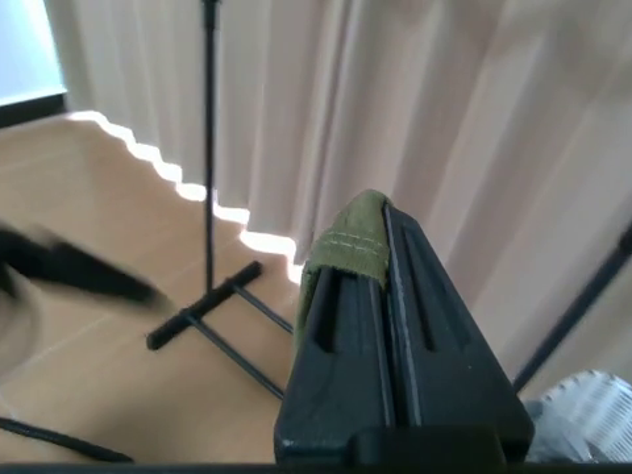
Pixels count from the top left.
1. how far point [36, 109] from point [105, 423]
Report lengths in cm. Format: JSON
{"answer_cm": 148}
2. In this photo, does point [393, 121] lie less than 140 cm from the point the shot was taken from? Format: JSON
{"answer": true}
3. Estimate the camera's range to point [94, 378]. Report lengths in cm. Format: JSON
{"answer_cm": 103}
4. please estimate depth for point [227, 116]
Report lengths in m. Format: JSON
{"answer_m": 1.16}
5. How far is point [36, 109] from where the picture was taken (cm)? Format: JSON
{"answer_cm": 185}
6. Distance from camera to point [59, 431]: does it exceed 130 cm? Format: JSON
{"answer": false}
